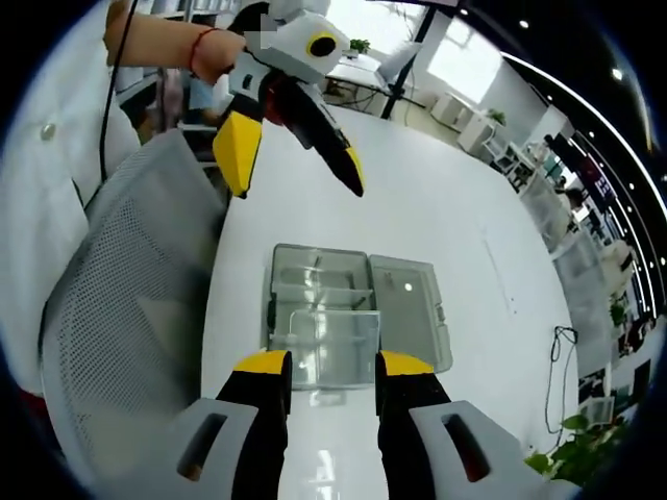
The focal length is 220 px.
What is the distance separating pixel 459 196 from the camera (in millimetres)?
535

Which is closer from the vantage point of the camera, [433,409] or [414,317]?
[433,409]

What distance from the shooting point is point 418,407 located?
55mm

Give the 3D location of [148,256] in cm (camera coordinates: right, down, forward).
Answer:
(-20.8, 0.2, 18.2)

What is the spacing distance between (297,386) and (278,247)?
0.153 m

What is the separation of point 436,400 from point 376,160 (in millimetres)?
520

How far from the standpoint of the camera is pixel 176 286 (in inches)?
8.66

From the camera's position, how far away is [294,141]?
0.450 metres

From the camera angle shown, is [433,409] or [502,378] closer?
[433,409]

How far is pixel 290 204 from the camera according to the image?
346 millimetres

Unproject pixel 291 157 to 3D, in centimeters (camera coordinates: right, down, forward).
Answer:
(-8.7, -19.8, 41.2)

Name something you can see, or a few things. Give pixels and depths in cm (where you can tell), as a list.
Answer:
- clear divider [334,345]
- box [314,251]: 26.1 cm

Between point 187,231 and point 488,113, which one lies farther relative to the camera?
point 488,113

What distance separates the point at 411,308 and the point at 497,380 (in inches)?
9.97

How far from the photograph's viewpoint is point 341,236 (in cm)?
33.9

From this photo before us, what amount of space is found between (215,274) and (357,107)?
2.820m

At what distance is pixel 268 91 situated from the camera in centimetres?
15.9

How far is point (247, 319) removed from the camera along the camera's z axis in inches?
9.35
